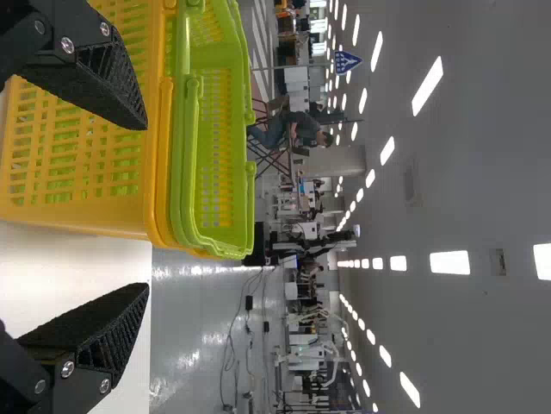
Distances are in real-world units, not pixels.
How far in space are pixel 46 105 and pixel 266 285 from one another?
6.391 m

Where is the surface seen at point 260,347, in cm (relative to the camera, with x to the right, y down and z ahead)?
(-30.9, 232.5, 553.0)

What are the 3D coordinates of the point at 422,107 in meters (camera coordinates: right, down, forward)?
(2.084, -1.427, 4.925)

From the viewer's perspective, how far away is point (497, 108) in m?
3.090

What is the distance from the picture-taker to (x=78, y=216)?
0.301 meters

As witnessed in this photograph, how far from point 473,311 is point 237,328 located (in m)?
2.708

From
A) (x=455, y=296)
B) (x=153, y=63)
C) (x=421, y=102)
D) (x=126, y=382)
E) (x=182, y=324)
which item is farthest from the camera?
(x=421, y=102)

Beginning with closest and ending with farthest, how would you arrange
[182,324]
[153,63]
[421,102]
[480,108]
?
[153,63]
[182,324]
[480,108]
[421,102]

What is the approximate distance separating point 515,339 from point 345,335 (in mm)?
6237

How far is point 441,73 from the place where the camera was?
4208 mm

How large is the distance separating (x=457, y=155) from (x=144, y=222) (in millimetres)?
4289

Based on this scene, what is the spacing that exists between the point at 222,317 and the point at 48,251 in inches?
132.16

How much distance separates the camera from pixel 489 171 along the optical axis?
10.744 ft

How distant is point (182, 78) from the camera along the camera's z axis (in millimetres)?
293

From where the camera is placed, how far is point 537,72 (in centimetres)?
254.5

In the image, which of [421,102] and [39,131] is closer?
[39,131]

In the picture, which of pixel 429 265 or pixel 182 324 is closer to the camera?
pixel 182 324

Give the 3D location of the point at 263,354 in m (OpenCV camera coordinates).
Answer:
(-0.263, 2.554, 5.756)

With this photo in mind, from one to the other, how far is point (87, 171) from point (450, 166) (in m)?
4.452

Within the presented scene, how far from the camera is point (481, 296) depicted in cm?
353.3

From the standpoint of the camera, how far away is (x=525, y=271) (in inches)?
110.01

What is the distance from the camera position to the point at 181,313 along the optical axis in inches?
99.11

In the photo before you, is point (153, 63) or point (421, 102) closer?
point (153, 63)
